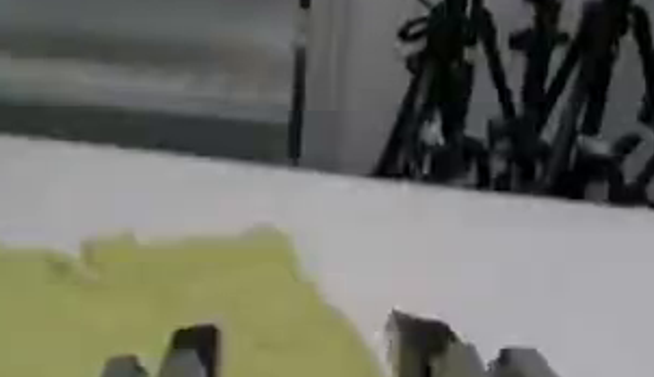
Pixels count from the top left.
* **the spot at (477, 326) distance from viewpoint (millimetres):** 459
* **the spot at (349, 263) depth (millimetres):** 524
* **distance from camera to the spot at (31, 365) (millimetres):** 385
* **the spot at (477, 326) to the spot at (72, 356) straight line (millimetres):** 246
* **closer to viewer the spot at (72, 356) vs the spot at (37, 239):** spot at (72, 356)
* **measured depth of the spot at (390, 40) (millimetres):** 1593
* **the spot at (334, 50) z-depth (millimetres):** 1570
